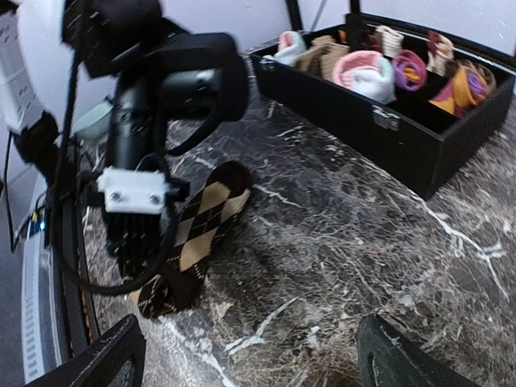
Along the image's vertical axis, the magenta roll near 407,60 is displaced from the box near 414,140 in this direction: up.
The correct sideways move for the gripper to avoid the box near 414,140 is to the left.
